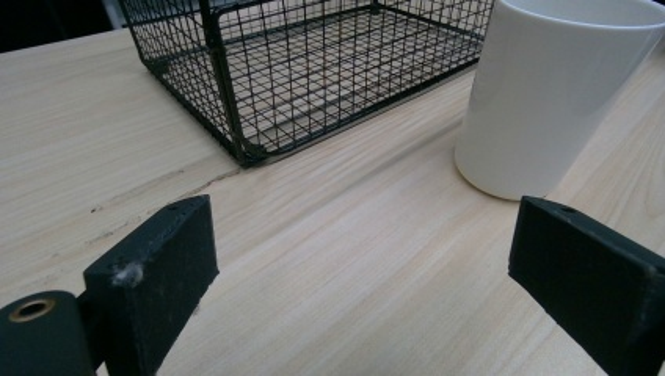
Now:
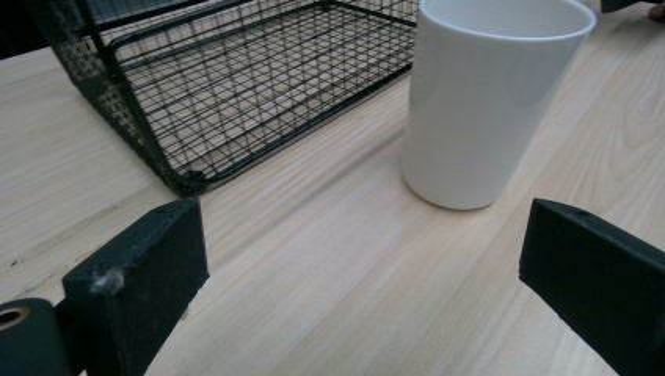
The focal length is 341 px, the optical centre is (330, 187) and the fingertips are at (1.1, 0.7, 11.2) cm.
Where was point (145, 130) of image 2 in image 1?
[228, 98]
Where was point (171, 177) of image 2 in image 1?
[240, 146]
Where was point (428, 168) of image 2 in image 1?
[486, 156]
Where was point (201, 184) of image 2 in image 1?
[265, 155]
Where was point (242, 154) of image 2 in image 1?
[301, 133]
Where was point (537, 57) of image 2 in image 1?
[614, 45]
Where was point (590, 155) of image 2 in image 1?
[643, 163]
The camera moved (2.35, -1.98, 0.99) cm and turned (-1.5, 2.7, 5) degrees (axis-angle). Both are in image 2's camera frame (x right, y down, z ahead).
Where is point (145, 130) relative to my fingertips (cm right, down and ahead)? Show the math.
Same point in image 1: (228, 98)
Lens distortion: small
Corrected for the turn = (228, 98) rotated by (1.5, -2.7, -5) degrees = (201, 97)
Disparity in x = 201 - 145 = 56 px
Pixels from centre = 201 - 330 = -129 px
Depth = (focal length * move right - pixels from centre * move ahead) / disparity = (341 * 2.35 - (-129) * 0.99) / 56 = (801.35 - (-127.71)) / 56 = 929.06 / 56 = 16.6 cm
Right of the camera = (x - centre x) * depth / focal length = (145 - 330) * 16.6 / 341 = -9.0 cm
Down from the camera = (y - centre y) * depth / focal length = (130 - 187) * 16.6 / 341 = -2.8 cm
From the fingertips = (right, down, depth) - fingertips = (-9.0, -2.8, 16.6) - (1.1, 0.7, 11.2) = (-10.1, -3.5, 5.4) cm
Would closing now pinch that exact spot? no
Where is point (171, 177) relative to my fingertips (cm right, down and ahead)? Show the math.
Same point in image 1: (240, 146)
Lens distortion: small
Corrected for the turn = (240, 146) rotated by (1.5, -2.7, -5) degrees = (219, 145)
Disparity in x = 219 - 171 = 48 px
Pixels from centre = 219 - 330 = -111 px
Depth = (focal length * move right - pixels from centre * move ahead) / disparity = (341 * 2.35 - (-111) * 0.99) / 48 = (801.35 - (-109.89)) / 48 = 911.24 / 48 = 19.0 cm
Right of the camera = (x - centre x) * depth / focal length = (171 - 330) * 19.0 / 341 = -8.9 cm
Down from the camera = (y - centre y) * depth / focal length = (177 - 187) * 19.0 / 341 = -0.6 cm
From the fingertips = (right, down, depth) - fingertips = (-8.9, -0.6, 19.0) - (1.1, 0.7, 11.2) = (-10.0, -1.3, 7.8) cm
Would closing now pinch that exact spot? no
